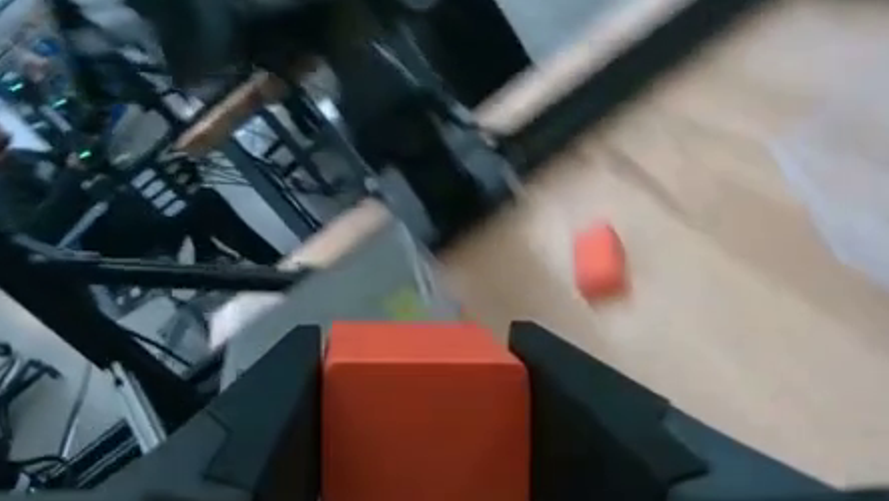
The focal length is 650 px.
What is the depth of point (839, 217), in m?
0.389
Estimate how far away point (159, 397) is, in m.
0.672
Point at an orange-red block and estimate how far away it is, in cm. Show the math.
Location: (425, 409)
Edges: (323, 443), (529, 443)
Size in the image = 529 − 323 = 206 px
Physical size ≈ 2.8 cm
Depth = focal length × physical size / size in the image = 650 × 2.8 / 206 = 8.8 cm
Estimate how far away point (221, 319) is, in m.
0.807
